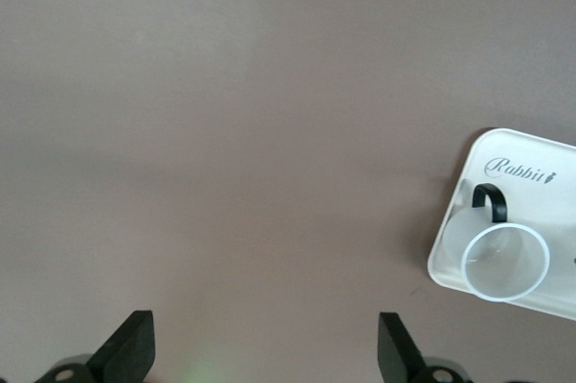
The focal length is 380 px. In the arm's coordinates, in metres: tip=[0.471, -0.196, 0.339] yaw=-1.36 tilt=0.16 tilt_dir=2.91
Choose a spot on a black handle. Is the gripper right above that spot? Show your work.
Black handle: pixel (486, 189)
Going straight down, the gripper lands at: (299, 175)
Error right in the image ≈ 0.216 m
Error up in the image ≈ -0.006 m
Image right, in the arm's axes = (cos(yaw), sin(yaw)) = (cos(-1.36), sin(-1.36)) = (0.209, -0.978)
Image up, in the arm's axes = (-sin(yaw), cos(yaw)) = (0.978, 0.209)
Move = error right × image right + error up × image up = 0.216 × (0.209, -0.978) + (-0.006) × (0.978, 0.209) = (0.039, -0.213) m
Goal = tip + move = (0.471, -0.196) + (0.039, -0.213) = (0.510, -0.409) m
Distance to move = √(0.039² + (-0.213)²) = 0.217 m
Lined up (within 0.02 m)? 0.217 ≥ 0.02, so no
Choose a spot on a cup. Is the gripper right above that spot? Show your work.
Cup: pixel (500, 256)
Going straight down, the gripper lands at: (299, 175)
Error right in the image ≈ 0.263 m
Error up in the image ≈ -0.107 m
Image right, in the arm's axes = (cos(yaw), sin(yaw)) = (cos(-1.36), sin(-1.36)) = (0.209, -0.978)
Image up, in the arm's axes = (-sin(yaw), cos(yaw)) = (0.978, 0.209)
Move = error right × image right + error up × image up = 0.263 × (0.209, -0.978) + (-0.107) × (0.978, 0.209) = (-0.050, -0.280) m
Goal = tip + move = (0.471, -0.196) + (-0.050, -0.280) = (0.421, -0.476) m
Distance to move = √((-0.050)² + (-0.280)²) = 0.284 m
Lined up (within 0.02 m)? 0.284 ≥ 0.02, so no
